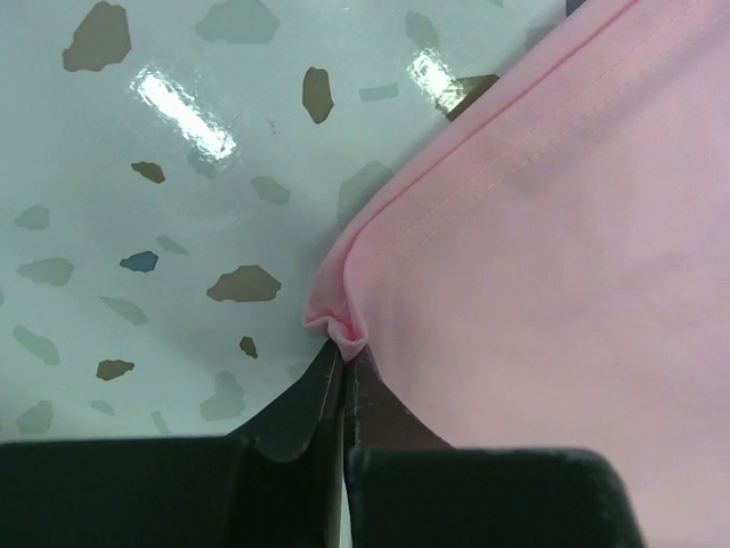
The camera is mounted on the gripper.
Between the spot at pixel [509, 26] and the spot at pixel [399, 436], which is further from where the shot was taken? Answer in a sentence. Out of the spot at pixel [399, 436] and the spot at pixel [509, 26], the one further from the camera is the spot at pixel [509, 26].
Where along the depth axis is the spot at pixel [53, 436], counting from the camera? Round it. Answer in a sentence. The distance between the camera and the spot at pixel [53, 436] comes out to 15 centimeters.
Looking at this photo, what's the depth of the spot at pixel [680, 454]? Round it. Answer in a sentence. Looking through the camera, the spot at pixel [680, 454] is about 19 centimeters away.
